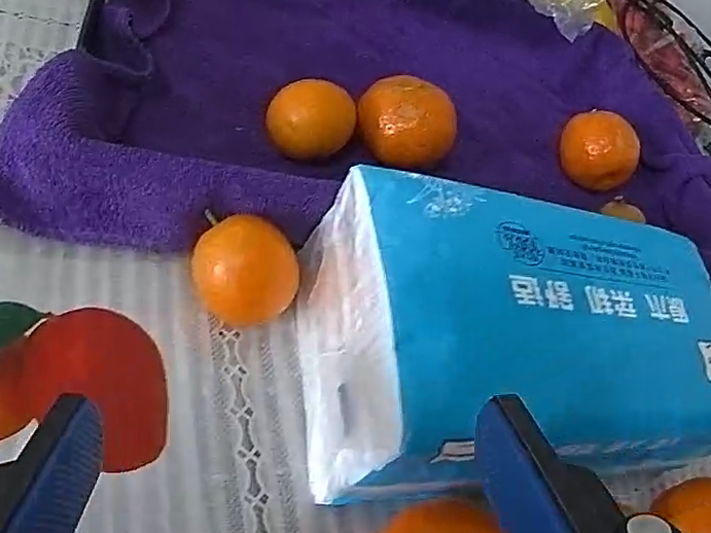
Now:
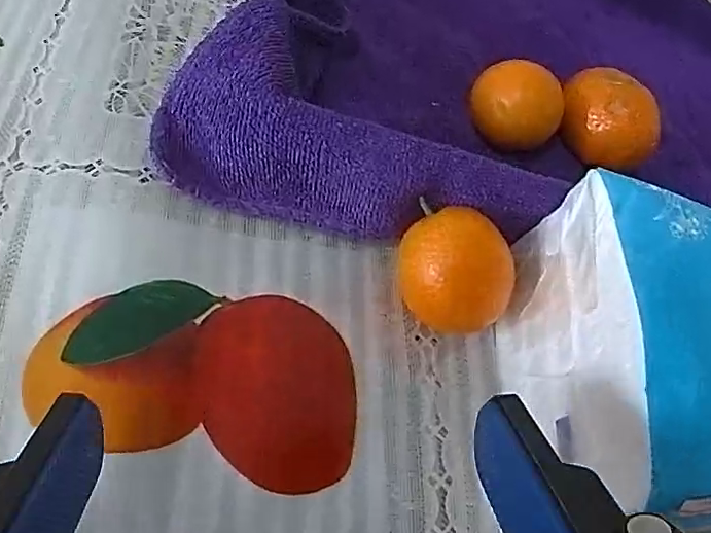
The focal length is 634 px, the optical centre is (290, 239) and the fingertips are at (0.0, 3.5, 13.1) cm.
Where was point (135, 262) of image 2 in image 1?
out of view
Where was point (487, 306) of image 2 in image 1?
[272, 298]
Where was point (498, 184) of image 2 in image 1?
[273, 192]
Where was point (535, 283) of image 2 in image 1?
[317, 273]
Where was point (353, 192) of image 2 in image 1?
[147, 213]
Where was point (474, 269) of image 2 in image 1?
[256, 267]
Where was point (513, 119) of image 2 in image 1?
[302, 133]
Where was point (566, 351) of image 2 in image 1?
[340, 328]
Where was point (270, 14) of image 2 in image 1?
[71, 69]
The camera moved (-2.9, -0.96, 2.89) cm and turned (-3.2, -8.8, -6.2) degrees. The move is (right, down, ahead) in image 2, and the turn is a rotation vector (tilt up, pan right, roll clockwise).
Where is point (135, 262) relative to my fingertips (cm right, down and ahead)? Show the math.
Match in image 1: out of view, so can't triangulate
Depth ≈ 16.3 cm
Right of the camera = (x - centre x) * depth / focal length = (135 - 290) * 16.3 / 634 = -4.0 cm
Down from the camera = (y - centre y) * depth / focal length = (262 - 239) * 16.3 / 634 = 0.6 cm
From the fingertips = (right, down, depth) - fingertips = (-4.0, 0.6, 16.3) - (0.0, 3.5, 13.1) = (-4.0, -2.9, 3.2) cm
Is that point where the fingertips would close? no
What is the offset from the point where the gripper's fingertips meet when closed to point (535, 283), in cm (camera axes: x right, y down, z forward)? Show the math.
Match in image 1: (317, 273)
Lens distortion: too large to triangulate
Depth ≈ 16.3 cm
Right of the camera ≈ 6.7 cm
Down from the camera ≈ 1.2 cm
From the fingertips = (right, down, depth) - fingertips = (6.7, 1.2, 16.3) - (0.0, 3.5, 13.1) = (6.7, -2.3, 3.2) cm
Is that point where the fingertips would close? no
